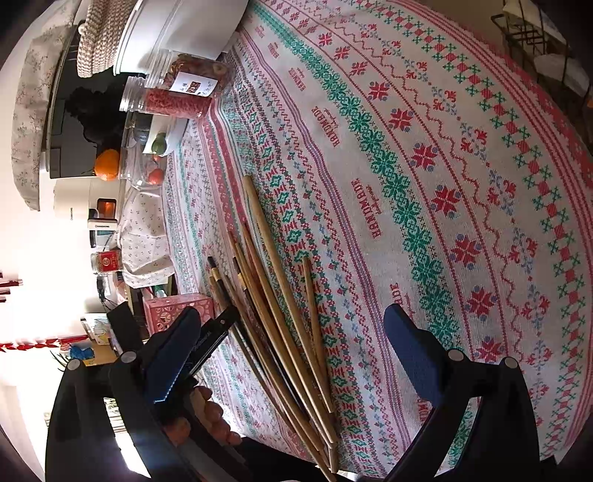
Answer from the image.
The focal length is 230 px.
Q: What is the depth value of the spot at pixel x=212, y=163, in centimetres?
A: 30.2
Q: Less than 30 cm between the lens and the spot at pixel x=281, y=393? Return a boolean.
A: True
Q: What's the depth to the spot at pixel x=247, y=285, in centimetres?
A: 25.1
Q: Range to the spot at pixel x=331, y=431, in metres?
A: 0.157
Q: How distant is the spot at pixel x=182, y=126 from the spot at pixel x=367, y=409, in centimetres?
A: 52.6
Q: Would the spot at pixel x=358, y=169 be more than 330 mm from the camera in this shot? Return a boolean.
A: False
